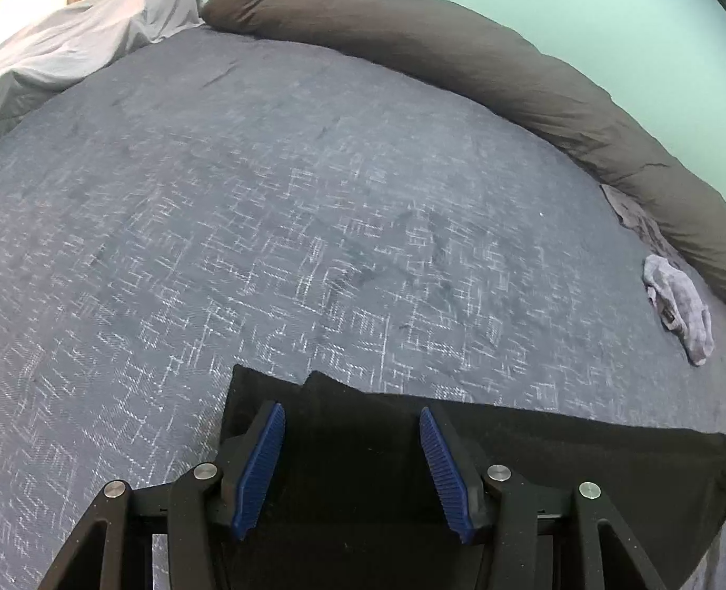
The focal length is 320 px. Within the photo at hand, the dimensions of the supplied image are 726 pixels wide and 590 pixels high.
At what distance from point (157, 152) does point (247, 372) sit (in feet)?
0.810

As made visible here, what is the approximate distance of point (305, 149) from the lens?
0.293 m

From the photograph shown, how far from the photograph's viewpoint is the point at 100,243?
0.573 ft

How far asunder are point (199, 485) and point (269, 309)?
129mm

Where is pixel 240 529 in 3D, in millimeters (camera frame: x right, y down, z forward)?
(-28, 53, 57)

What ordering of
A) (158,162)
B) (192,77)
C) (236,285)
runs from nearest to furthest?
(236,285)
(158,162)
(192,77)

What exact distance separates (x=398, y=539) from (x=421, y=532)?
0.012m

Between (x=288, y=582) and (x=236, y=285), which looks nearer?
(x=288, y=582)

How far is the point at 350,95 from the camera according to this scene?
0.406 m

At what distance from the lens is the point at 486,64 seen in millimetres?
463

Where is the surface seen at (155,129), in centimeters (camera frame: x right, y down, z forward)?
(-22.3, -18.8, 27.0)

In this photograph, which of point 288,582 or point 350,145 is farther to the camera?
point 350,145

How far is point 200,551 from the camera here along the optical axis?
0.140 ft

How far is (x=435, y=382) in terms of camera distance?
0.617ft

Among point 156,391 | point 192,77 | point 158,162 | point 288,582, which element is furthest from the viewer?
point 192,77

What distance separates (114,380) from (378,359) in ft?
0.495

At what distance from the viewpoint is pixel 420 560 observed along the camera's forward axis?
0.115 m

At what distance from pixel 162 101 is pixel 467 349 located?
0.453m

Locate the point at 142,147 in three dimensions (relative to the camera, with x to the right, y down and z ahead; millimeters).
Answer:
(-218, -155, 248)

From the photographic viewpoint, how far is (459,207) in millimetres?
302

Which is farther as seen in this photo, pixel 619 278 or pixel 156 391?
pixel 619 278

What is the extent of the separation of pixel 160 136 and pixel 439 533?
40.3 cm

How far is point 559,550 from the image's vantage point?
2.02 inches
